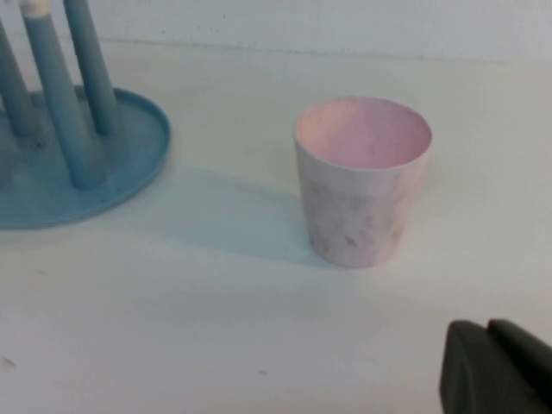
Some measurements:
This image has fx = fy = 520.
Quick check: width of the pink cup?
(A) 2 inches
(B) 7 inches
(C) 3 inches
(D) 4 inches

(C)

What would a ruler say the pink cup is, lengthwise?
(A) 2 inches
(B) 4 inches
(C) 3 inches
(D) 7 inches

(B)

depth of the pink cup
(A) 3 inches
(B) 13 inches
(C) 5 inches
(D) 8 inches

(B)

